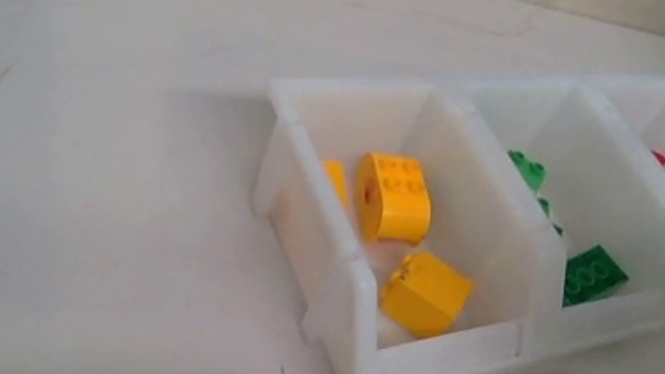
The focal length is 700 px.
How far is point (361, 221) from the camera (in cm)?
44.4
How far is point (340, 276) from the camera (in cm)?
33.9
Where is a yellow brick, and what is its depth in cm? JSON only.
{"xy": [425, 294], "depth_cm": 39.2}
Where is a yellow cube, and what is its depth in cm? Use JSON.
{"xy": [393, 203], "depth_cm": 41.6}
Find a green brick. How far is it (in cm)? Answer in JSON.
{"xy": [594, 276], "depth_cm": 45.7}
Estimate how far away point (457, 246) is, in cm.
43.3
